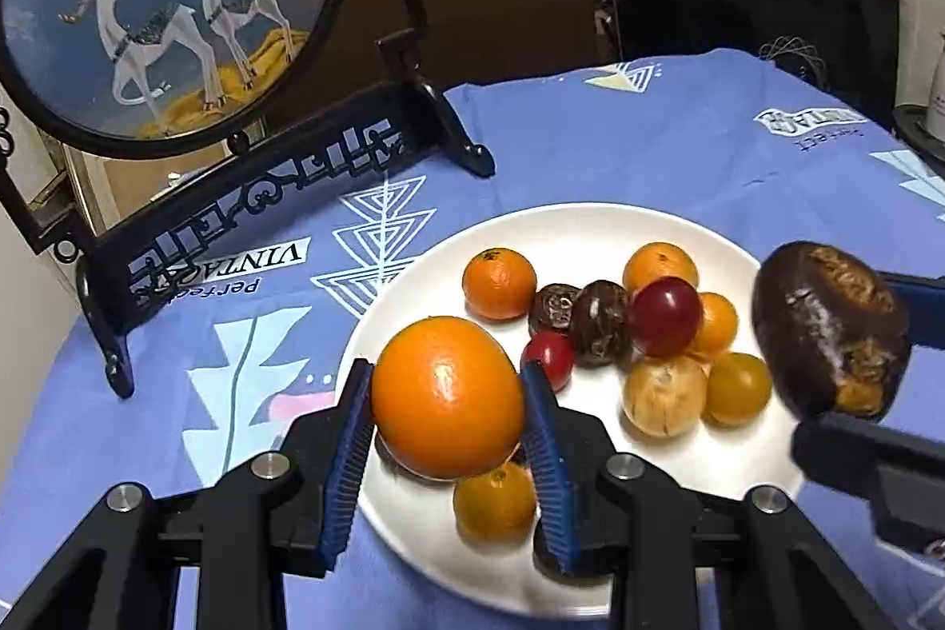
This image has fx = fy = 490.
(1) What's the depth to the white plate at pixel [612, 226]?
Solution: About 31.5cm
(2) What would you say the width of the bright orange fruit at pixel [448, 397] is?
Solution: About 3.3cm
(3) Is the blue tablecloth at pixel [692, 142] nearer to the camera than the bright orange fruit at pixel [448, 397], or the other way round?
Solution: The bright orange fruit
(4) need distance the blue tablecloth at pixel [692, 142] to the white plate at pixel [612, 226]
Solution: About 17.6cm
